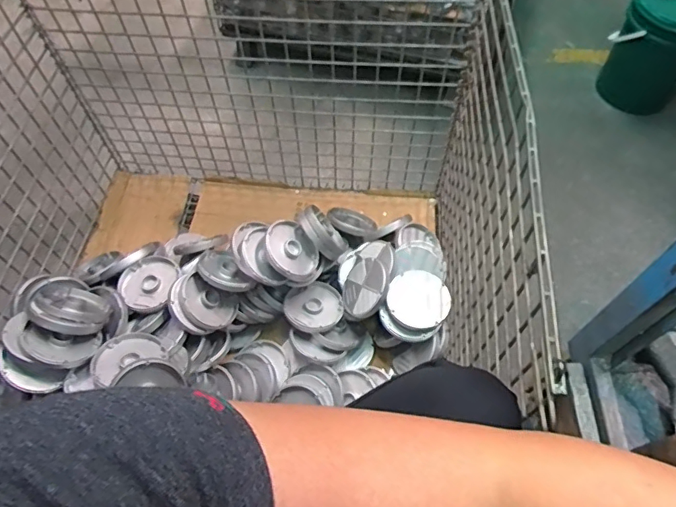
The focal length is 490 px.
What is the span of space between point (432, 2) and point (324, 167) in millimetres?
688

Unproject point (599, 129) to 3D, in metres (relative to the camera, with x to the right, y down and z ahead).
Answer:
(0.935, -0.445, 1.764)

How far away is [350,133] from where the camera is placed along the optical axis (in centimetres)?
126.3

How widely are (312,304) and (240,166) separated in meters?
0.498

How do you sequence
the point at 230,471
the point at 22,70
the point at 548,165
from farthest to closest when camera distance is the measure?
1. the point at 548,165
2. the point at 22,70
3. the point at 230,471

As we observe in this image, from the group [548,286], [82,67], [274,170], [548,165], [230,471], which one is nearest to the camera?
[230,471]

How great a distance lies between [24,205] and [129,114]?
35.2cm

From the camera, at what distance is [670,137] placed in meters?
1.726

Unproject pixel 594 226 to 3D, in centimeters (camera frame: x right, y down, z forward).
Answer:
(80.0, -8.3, 154.0)

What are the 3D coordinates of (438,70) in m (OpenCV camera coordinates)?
(0.223, -0.406, 1.094)

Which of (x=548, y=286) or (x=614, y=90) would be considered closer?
(x=548, y=286)

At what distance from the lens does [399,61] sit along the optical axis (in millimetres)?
1079

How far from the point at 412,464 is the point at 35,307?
0.913 metres

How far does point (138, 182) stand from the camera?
1455 mm

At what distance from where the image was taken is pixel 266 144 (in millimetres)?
1335

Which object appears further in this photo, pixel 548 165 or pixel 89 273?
pixel 548 165

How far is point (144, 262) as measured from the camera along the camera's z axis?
112.8cm

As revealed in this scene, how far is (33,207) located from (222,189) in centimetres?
49.1

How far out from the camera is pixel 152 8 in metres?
1.008

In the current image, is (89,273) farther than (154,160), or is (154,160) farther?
(154,160)

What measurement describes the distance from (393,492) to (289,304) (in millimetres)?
943

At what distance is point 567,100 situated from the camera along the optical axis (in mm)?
1837

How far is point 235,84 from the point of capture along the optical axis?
116.7 cm
